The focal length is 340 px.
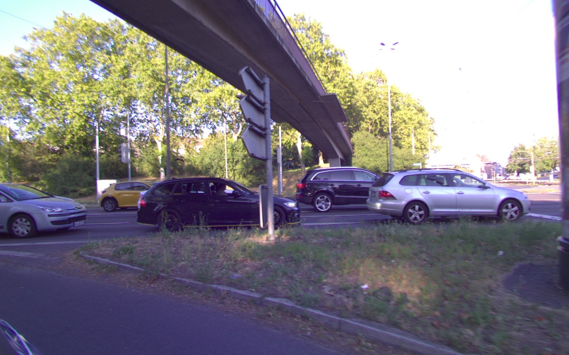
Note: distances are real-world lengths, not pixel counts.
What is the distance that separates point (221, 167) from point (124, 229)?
119ft

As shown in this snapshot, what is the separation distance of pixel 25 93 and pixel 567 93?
49785mm

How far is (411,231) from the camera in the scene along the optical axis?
662 centimetres

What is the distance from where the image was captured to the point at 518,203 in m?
8.91

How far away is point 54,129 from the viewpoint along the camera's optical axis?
4167 centimetres

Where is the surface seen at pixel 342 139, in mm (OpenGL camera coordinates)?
(6496, 4146, -37598)

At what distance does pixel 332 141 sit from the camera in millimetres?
37099

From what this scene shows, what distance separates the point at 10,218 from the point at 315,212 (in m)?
9.44

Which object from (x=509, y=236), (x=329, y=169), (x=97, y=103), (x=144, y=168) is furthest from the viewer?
(x=144, y=168)

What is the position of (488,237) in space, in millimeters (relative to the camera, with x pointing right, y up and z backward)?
(3746, -1074, -6109)

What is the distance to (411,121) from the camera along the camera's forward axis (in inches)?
2282

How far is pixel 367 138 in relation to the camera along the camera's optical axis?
5193 cm

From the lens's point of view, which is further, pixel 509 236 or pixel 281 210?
pixel 281 210

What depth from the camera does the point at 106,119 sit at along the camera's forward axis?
50.4m

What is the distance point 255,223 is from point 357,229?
8.33 feet

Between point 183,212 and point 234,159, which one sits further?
point 234,159

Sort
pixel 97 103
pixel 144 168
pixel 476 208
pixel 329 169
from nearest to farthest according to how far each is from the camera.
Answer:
pixel 476 208
pixel 329 169
pixel 97 103
pixel 144 168

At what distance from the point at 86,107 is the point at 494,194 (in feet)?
153

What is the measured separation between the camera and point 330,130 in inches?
1296

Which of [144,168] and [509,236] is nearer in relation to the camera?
[509,236]

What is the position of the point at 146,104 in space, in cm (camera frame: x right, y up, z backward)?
(-1922, 992, -4832)

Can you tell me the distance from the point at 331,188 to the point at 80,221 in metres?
8.25

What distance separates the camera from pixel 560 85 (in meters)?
3.77
